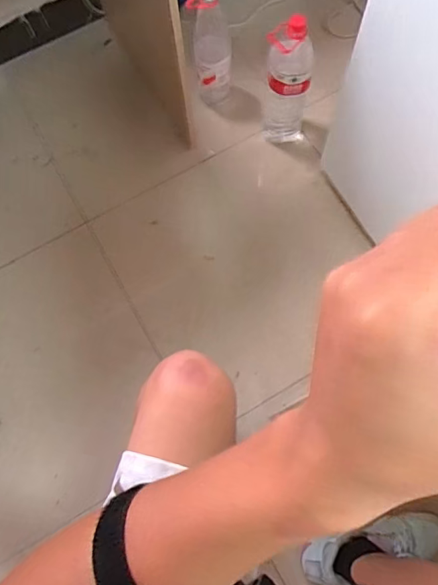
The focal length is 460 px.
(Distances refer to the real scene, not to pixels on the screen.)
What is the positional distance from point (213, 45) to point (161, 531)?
3.805 feet

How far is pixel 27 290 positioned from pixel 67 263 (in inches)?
4.27

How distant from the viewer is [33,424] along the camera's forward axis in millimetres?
1007

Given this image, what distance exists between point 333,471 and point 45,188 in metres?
1.201

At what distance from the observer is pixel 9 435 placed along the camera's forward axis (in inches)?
39.06

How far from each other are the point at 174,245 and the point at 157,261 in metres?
0.061

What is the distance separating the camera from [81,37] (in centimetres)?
136.2

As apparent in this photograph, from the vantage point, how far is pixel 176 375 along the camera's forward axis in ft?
1.513

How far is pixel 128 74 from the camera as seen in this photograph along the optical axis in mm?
1308

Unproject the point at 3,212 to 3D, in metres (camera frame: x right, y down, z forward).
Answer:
(-0.540, -0.200, 1.162)

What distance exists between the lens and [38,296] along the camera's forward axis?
1.062 metres

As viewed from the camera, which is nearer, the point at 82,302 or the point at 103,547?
the point at 103,547

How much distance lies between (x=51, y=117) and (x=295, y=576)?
1.252 metres

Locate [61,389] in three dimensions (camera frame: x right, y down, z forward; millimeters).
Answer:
(-352, 217, 1041)

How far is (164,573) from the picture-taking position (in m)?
0.209

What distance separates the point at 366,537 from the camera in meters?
0.819

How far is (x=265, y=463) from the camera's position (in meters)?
0.193

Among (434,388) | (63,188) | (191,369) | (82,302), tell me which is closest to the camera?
(434,388)

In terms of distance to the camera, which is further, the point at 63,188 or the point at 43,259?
the point at 63,188

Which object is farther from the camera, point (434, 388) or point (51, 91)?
point (51, 91)

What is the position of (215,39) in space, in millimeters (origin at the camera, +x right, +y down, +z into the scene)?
(-9, -603, 1111)

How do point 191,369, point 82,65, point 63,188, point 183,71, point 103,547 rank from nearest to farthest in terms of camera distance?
point 103,547 < point 191,369 < point 183,71 < point 63,188 < point 82,65

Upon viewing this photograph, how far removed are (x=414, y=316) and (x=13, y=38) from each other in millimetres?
1524
